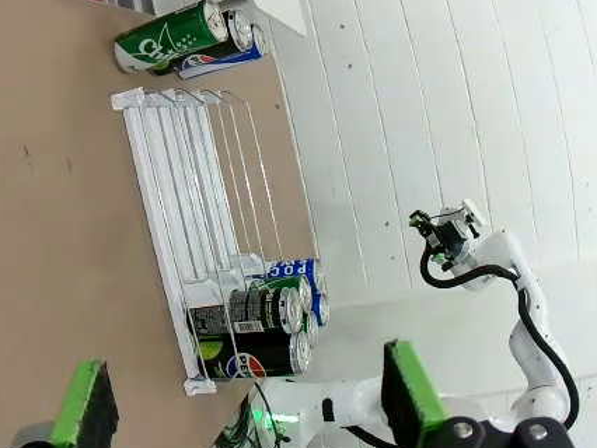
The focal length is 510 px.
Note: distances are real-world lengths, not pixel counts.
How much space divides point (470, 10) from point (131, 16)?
5.821 feet

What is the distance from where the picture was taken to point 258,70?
1.066 m

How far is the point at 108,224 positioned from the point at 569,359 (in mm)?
2221

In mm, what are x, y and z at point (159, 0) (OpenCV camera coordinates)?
(-653, -1064, 2187)

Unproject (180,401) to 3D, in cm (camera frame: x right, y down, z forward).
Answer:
(-14.3, 22.0, 58.7)

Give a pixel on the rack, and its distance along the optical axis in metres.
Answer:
(187, 186), 0.670 metres

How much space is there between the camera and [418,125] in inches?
81.66

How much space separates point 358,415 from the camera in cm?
111.1

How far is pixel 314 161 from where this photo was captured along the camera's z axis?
220.3 centimetres

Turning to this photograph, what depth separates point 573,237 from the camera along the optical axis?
1997 mm

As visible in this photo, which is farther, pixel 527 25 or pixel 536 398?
pixel 527 25

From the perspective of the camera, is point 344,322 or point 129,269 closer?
point 129,269

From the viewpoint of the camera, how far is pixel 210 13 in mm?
513

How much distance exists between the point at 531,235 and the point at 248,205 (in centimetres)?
159.4

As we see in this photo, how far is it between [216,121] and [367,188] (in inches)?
56.17

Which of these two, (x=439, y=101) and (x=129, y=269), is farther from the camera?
(x=439, y=101)

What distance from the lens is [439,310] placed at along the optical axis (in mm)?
2161

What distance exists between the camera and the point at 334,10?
2.041 metres
